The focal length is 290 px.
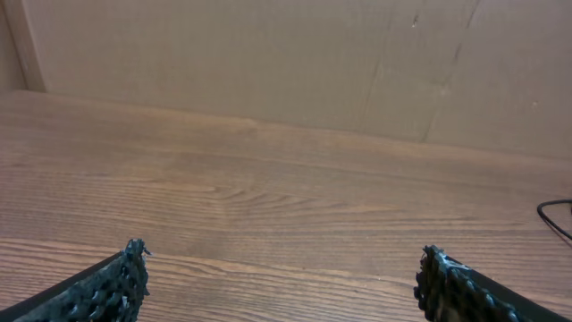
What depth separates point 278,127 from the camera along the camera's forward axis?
598 mm

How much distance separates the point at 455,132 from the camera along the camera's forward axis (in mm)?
625

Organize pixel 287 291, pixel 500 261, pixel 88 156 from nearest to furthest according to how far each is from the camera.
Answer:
pixel 287 291
pixel 500 261
pixel 88 156

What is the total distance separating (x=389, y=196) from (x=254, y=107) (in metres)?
0.33

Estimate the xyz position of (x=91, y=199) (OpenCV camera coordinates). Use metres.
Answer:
(-0.239, 0.046, 0.353)

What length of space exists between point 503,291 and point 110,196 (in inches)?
15.78

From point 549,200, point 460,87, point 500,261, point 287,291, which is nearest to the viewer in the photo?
point 287,291

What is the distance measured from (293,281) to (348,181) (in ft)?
0.69

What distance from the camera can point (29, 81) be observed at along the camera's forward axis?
60.7 centimetres

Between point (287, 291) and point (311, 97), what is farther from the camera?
point (311, 97)

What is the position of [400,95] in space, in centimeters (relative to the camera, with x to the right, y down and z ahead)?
(23.2, -13.4, 58.9)

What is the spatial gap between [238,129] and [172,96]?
0.538ft

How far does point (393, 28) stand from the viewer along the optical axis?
1.738 feet

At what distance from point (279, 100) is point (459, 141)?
406 millimetres

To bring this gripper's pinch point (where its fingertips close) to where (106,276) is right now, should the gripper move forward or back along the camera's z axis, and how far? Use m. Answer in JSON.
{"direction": "back", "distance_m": 0.020}

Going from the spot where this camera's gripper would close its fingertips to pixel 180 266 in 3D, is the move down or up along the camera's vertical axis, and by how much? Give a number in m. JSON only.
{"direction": "down", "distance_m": 0.070}

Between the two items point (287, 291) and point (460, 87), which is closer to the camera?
point (287, 291)

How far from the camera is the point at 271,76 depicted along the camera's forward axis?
22.74 inches

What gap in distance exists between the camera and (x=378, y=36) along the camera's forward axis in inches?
21.15

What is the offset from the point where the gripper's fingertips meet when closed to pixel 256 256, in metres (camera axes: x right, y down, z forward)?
(-0.032, 0.067, 0.214)

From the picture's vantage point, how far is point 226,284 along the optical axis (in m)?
0.28

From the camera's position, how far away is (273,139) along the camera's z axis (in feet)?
1.81

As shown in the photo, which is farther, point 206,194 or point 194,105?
point 194,105

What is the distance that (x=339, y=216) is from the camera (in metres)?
0.38

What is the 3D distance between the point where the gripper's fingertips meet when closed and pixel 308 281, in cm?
21.5

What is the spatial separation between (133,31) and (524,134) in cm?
82.9

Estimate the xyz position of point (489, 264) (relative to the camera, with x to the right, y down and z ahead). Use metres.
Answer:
(0.239, 0.121, 0.339)
